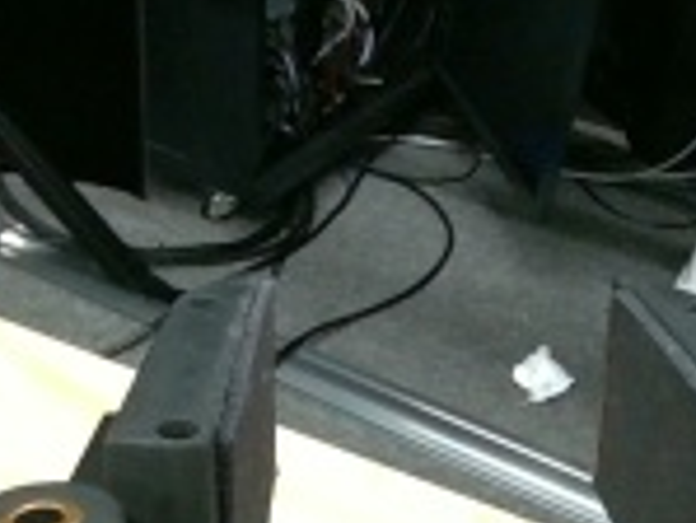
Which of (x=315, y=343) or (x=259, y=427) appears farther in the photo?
(x=315, y=343)

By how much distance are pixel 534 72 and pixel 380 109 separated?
0.404 meters

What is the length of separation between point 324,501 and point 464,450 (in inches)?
35.75

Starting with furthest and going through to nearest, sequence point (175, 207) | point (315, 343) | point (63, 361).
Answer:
point (175, 207), point (315, 343), point (63, 361)

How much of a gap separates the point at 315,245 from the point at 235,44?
14.20 inches

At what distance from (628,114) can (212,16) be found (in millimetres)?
862

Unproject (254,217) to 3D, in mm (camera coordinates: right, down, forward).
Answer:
(-157, -73, 1735)

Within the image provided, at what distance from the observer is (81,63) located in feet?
4.749

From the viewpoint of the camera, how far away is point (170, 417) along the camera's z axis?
0.251 ft

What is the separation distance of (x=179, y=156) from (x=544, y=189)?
0.573 m

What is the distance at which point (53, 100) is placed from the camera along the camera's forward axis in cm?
148.6

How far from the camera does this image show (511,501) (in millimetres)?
1205

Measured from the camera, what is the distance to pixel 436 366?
1.433m

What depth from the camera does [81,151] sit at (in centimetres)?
151.6

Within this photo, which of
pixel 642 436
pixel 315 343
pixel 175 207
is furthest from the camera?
pixel 175 207

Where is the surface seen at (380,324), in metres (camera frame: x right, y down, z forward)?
(0.049, 0.095, 1.509)

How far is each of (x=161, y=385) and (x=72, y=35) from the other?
1.431 m

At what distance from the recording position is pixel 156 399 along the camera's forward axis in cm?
8.0

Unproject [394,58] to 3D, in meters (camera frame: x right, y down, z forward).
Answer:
(0.090, -0.383, 1.958)

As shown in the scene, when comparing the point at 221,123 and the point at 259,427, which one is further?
the point at 221,123

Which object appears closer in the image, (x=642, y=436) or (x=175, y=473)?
(x=175, y=473)

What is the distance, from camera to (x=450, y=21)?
193.5 cm

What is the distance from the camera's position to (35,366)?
44.5 centimetres
